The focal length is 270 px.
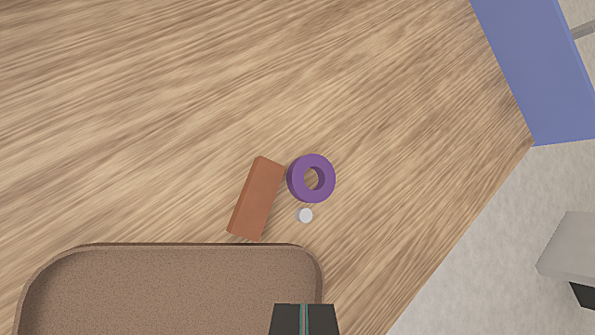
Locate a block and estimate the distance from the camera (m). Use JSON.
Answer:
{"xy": [256, 199], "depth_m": 0.319}

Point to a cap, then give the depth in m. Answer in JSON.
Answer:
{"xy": [303, 215], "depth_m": 0.353}

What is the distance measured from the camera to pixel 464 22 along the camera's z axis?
555 millimetres

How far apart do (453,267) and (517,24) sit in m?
1.442

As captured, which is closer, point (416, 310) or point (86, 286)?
point (86, 286)

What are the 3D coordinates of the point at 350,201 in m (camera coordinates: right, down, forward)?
(0.078, 0.050, 0.404)

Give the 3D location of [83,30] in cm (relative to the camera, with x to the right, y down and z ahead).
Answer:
(-22.4, -14.3, 28.6)

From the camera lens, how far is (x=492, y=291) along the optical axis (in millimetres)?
1711

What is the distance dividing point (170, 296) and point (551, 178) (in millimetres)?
2786

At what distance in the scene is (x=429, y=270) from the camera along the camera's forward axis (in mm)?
458

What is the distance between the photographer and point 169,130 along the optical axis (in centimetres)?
31.2

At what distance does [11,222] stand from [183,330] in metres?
0.193

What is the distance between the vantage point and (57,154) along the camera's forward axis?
10.55 inches

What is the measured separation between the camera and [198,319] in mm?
304

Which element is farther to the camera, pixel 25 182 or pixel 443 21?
pixel 443 21

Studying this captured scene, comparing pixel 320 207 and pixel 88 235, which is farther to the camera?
pixel 320 207

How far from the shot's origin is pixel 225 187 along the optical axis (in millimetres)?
332

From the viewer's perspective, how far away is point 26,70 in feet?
0.866

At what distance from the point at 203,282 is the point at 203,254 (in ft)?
0.101
